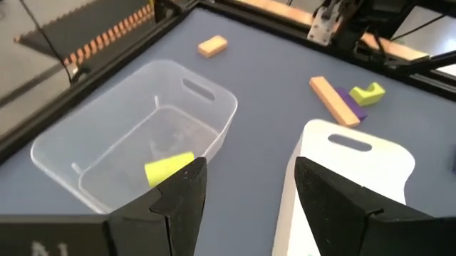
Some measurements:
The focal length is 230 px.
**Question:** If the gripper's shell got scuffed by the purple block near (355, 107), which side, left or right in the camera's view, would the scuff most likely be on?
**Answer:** right

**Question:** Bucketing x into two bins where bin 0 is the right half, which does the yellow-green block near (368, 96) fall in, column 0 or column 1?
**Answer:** column 0

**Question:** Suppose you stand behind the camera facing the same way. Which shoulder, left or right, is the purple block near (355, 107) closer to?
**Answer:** right

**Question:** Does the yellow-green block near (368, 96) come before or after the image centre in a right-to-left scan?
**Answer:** before

